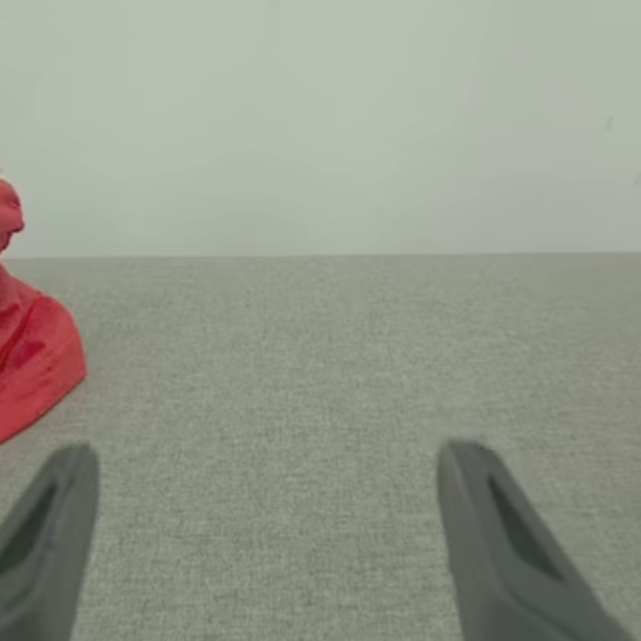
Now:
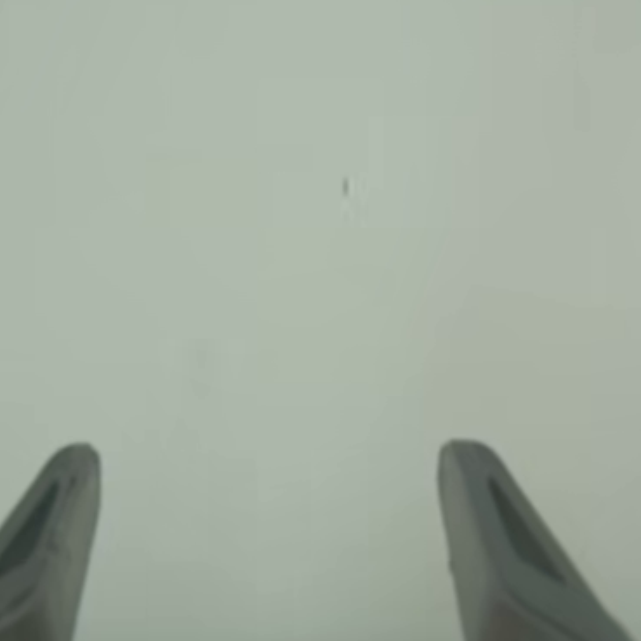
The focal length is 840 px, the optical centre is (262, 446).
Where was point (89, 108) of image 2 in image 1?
out of view
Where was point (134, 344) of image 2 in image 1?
out of view
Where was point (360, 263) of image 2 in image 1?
out of view
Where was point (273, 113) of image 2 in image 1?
out of view
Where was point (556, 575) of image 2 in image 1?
on the gripper
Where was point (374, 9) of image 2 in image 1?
out of view
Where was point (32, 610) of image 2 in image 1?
on the gripper
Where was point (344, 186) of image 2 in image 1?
out of view
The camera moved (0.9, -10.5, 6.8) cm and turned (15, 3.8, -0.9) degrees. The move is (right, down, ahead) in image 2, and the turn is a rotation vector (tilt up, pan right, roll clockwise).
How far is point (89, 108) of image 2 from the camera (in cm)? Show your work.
Same point in image 1: out of view, so can't triangulate
Estimated depth ~ 50.5 cm
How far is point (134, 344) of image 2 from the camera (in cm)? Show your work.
Same point in image 1: out of view, so can't triangulate
Estimated depth ~ 54.5 cm
